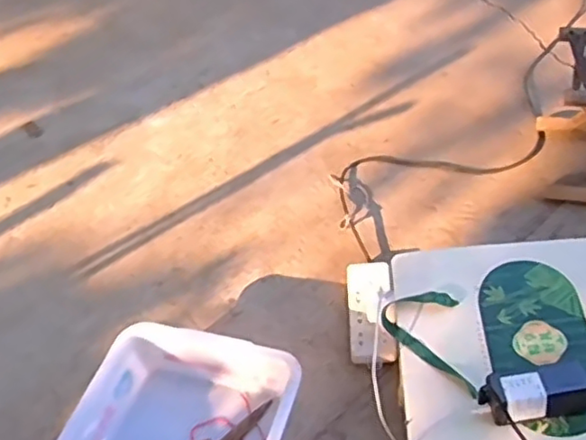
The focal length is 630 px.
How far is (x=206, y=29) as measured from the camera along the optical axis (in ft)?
6.054

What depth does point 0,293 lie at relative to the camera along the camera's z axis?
4.023 ft

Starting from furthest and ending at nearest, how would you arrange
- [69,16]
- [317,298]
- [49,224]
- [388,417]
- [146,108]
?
[69,16]
[146,108]
[49,224]
[317,298]
[388,417]

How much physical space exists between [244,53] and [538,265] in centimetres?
108.6

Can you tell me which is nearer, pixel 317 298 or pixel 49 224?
pixel 317 298

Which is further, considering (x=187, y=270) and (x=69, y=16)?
(x=69, y=16)

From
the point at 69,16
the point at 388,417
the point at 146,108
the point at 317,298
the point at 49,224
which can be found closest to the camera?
the point at 388,417

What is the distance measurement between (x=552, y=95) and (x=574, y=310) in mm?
674

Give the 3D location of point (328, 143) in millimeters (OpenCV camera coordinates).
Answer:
(83, -175, 1445)

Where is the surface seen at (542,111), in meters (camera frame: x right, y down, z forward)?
(0.585, -0.255, 1.432)

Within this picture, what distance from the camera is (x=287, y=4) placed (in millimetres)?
1928

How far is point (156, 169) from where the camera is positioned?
4.673ft

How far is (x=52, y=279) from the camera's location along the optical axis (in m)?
1.240

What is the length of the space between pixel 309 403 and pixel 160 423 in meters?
0.245

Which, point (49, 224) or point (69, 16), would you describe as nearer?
point (49, 224)

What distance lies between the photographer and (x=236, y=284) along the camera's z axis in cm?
120.4

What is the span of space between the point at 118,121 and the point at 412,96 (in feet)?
2.357

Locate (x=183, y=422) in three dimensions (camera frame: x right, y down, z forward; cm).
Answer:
(-17.5, 32.8, 106.7)

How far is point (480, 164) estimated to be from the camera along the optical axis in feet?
4.510

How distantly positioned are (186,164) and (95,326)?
423 mm

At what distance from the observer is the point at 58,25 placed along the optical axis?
1.848 m

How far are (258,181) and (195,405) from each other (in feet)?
1.672

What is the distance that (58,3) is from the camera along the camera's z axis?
198.0cm
